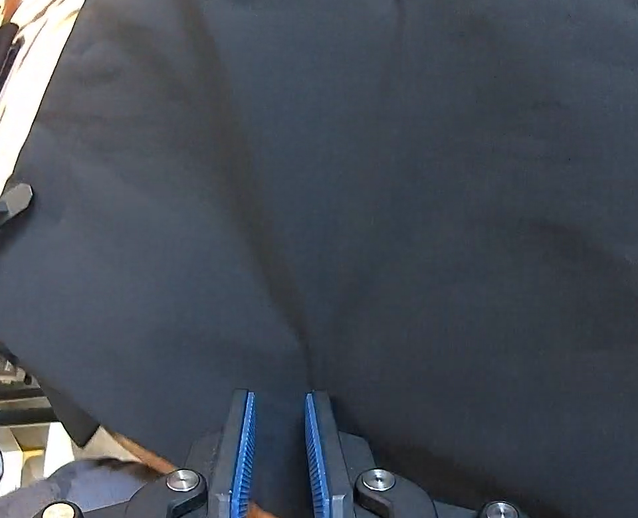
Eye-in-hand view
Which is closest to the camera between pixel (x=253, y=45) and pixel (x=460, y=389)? pixel (x=460, y=389)
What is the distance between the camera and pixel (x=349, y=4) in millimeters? 125 millimetres
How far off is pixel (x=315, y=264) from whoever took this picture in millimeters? 122 millimetres
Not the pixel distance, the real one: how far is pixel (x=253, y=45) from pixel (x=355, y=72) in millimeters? 40 millimetres
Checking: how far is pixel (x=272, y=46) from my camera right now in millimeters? 132 millimetres
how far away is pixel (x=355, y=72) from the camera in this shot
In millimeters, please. 122 millimetres
